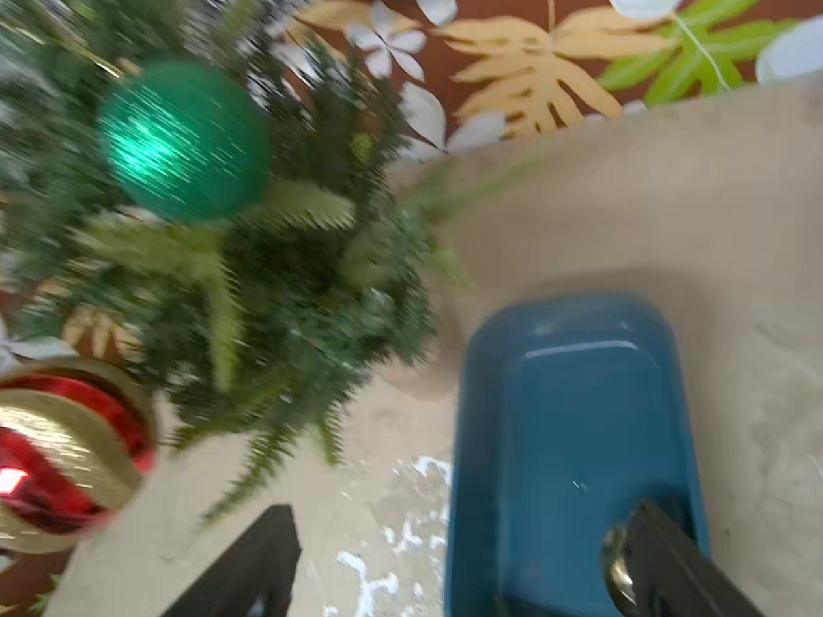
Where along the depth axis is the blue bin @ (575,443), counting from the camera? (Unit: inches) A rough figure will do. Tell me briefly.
Around 14 inches.
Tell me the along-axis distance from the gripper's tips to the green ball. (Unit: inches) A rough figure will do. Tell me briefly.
4 inches more.
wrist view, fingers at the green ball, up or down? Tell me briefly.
Move the hand up.
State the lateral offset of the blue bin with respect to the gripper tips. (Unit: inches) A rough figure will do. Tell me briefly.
Just about 4 inches right.
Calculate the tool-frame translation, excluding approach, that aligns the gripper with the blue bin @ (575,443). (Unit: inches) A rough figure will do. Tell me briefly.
The gripper should go 4 inches right and 7 inches down.
